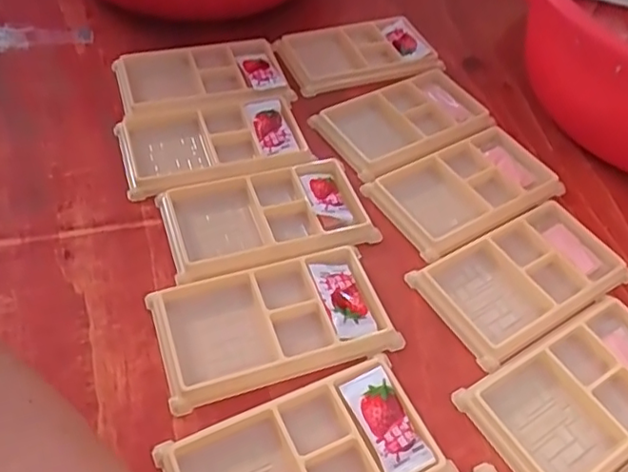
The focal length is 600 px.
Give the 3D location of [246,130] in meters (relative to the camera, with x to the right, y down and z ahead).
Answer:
(-0.050, -0.079, 0.452)

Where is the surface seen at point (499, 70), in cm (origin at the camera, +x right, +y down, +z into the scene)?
(16.5, -14.7, 53.6)

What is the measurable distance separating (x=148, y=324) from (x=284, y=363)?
0.085 metres

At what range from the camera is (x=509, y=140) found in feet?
1.576

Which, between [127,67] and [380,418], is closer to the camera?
[380,418]

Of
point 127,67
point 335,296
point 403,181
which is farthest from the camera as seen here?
point 127,67

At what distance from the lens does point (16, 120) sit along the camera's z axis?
18.15 inches

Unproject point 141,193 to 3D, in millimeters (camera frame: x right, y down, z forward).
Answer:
(-120, -29, 416)

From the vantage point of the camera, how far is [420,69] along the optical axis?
1.702 feet

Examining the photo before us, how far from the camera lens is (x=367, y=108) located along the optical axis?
1.634ft

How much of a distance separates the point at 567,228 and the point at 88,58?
16.31 inches

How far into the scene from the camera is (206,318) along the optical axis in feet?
1.195

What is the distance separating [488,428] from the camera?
33.4cm

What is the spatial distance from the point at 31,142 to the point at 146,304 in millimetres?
170

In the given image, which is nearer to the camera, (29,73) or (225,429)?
(225,429)

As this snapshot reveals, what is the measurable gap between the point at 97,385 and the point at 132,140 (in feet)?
0.624

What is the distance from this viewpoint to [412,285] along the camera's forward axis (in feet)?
1.276

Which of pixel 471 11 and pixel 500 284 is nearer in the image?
pixel 500 284

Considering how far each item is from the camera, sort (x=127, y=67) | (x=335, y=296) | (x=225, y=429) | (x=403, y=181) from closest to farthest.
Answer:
1. (x=225, y=429)
2. (x=335, y=296)
3. (x=403, y=181)
4. (x=127, y=67)

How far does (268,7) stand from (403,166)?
0.227 m

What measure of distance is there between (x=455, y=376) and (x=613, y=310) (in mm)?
118

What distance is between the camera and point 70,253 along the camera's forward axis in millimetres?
383

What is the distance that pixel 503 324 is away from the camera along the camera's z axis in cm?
37.7
